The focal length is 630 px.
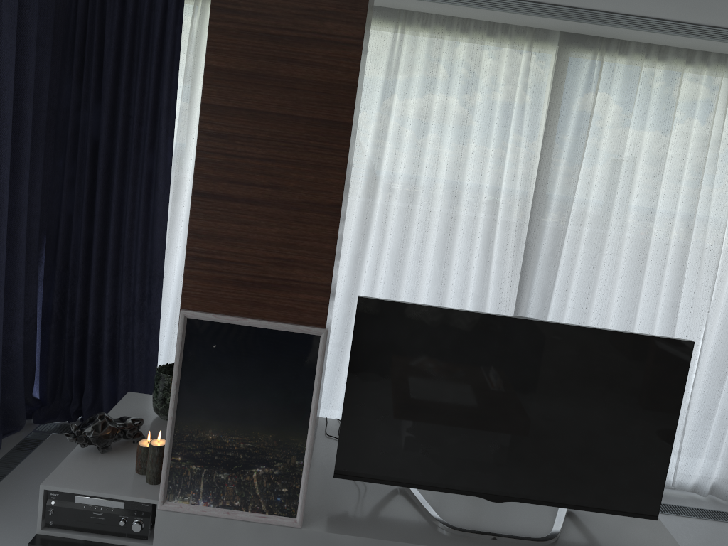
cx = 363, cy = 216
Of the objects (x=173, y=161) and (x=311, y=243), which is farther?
(x=173, y=161)

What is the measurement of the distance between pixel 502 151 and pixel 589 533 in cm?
193

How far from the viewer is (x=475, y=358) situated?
229 cm

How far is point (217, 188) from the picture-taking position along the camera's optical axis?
6.79 ft

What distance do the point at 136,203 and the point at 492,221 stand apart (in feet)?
6.58

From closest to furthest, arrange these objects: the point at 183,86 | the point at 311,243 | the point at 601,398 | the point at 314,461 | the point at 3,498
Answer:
the point at 311,243, the point at 601,398, the point at 314,461, the point at 3,498, the point at 183,86

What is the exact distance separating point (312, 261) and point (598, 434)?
4.09 ft

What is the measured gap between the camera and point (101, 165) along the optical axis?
343cm

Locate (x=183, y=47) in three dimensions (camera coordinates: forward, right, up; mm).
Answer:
(3510, -1007, 948)

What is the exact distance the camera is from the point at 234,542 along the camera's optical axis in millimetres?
2167

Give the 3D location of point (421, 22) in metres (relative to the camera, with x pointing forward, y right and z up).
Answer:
(3.48, 0.32, 1.08)

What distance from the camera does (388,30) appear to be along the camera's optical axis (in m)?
3.48

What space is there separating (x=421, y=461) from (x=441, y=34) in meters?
2.21

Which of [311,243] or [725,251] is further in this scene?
[725,251]

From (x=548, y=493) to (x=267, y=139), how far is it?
1.66 m

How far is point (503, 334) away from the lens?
228 centimetres

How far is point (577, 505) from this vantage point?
236 cm

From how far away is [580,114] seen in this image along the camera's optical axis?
3.47 m

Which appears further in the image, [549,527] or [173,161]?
[173,161]

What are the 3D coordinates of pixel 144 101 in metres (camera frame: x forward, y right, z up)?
(3.46, -1.21, 0.64)

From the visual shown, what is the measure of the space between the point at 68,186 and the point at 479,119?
233cm

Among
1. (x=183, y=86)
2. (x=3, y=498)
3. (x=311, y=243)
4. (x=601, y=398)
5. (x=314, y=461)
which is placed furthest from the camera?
(x=183, y=86)

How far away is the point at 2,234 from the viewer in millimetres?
3007
